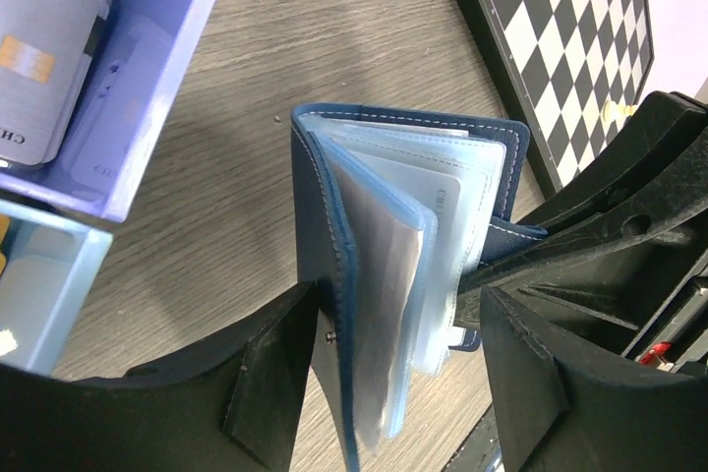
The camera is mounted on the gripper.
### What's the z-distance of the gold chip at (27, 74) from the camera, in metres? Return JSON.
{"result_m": 0.118}

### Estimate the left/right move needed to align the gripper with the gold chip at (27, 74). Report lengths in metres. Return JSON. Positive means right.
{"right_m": -0.103}

